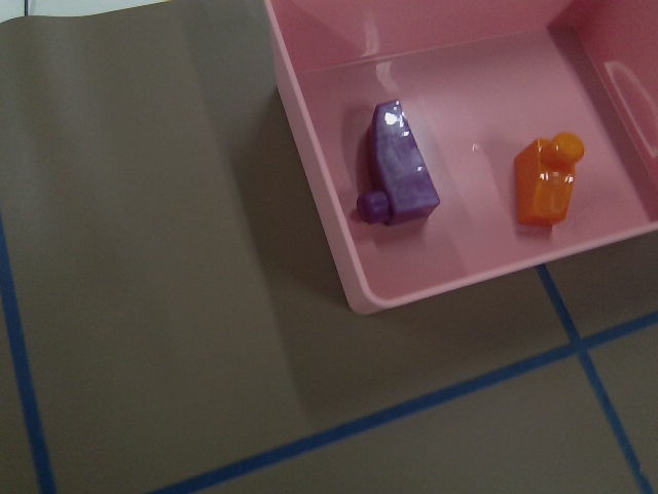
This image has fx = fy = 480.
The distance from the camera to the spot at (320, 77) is 43 centimeters.
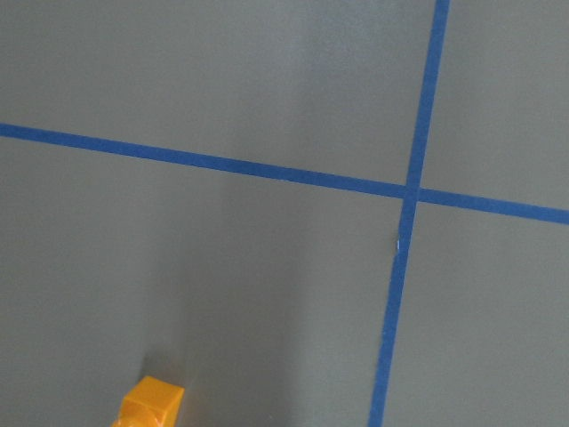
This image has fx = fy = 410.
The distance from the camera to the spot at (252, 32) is 31 centimeters.
